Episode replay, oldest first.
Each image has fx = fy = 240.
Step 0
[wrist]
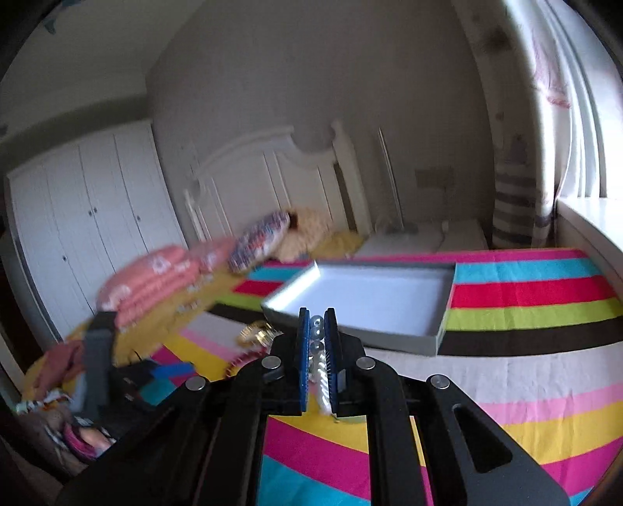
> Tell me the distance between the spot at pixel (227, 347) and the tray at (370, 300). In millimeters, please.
247 mm
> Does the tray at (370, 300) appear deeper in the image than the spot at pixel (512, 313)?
Yep
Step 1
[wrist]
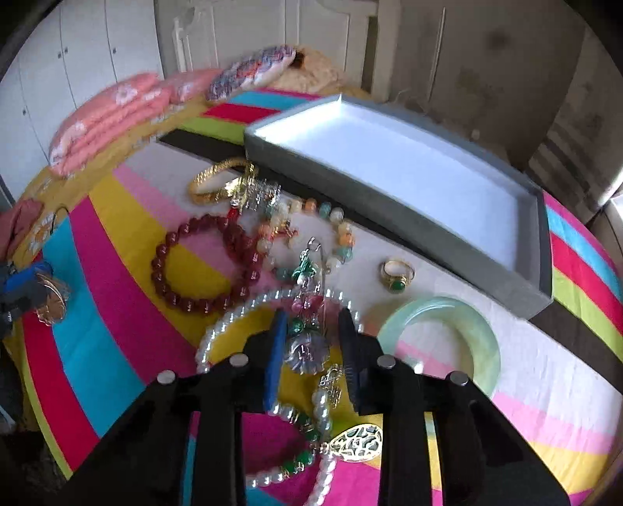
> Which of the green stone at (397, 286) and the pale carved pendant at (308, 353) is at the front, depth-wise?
The pale carved pendant
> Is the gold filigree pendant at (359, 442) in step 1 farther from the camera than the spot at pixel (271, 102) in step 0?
Nope
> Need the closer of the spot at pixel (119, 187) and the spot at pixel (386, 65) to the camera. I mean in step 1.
The spot at pixel (119, 187)
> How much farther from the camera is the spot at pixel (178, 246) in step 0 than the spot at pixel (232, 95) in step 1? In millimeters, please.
662 mm
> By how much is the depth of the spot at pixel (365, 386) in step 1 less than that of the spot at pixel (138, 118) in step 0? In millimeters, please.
1538 mm
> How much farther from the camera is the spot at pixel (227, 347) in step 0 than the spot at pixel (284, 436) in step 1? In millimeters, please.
267 mm
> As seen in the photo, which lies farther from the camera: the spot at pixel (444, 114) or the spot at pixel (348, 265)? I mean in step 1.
The spot at pixel (444, 114)
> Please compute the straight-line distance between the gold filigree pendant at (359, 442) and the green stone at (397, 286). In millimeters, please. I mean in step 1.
92 mm
